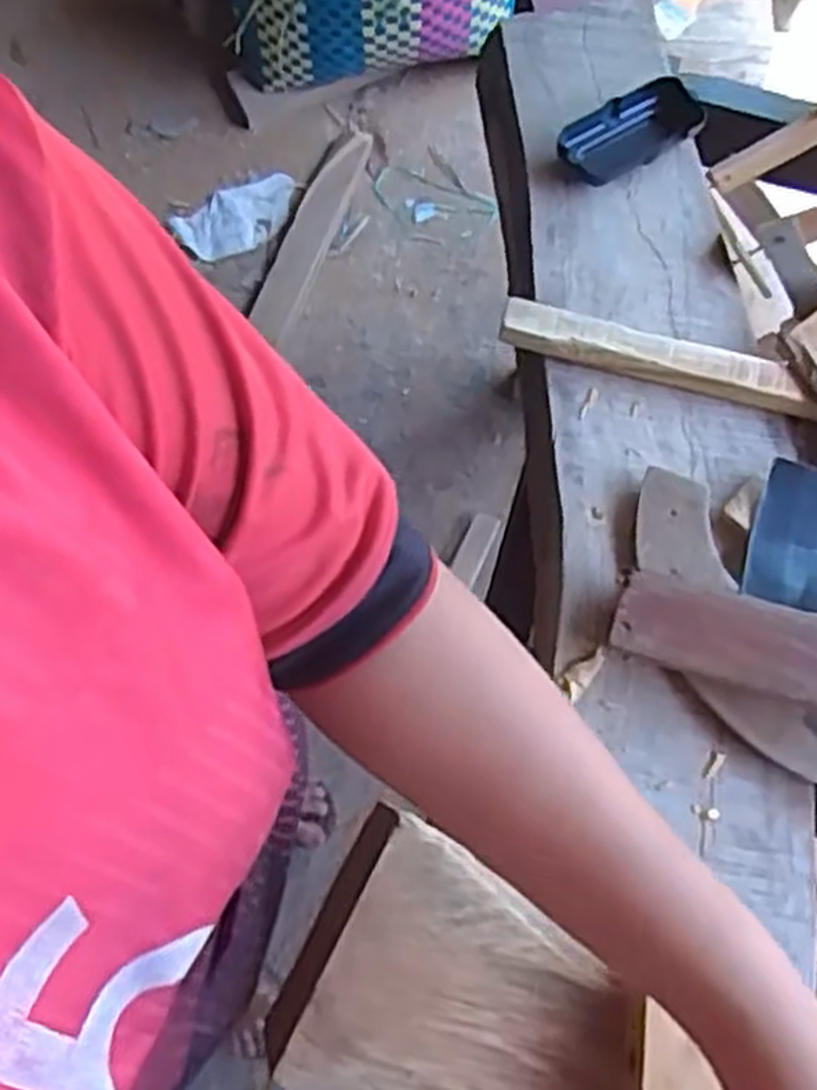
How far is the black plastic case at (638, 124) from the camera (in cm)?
71.8
